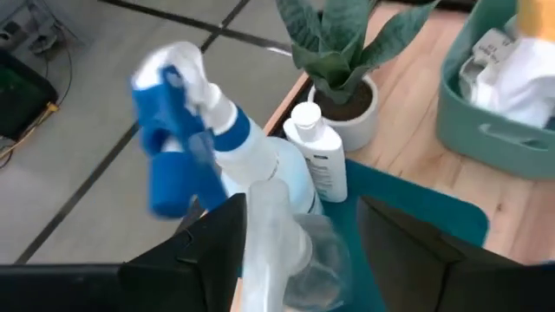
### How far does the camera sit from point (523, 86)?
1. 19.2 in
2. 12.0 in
2. 12.0 in

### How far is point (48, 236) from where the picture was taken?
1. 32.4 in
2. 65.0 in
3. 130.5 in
2. 65.0 in

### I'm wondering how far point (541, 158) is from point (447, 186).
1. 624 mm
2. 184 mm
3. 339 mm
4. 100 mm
4. 100 mm

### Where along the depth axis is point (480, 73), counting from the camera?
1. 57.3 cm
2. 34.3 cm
2. 34.3 cm

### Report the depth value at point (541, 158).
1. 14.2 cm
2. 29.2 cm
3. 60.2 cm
2. 29.2 cm

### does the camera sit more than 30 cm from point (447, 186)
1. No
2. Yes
2. Yes

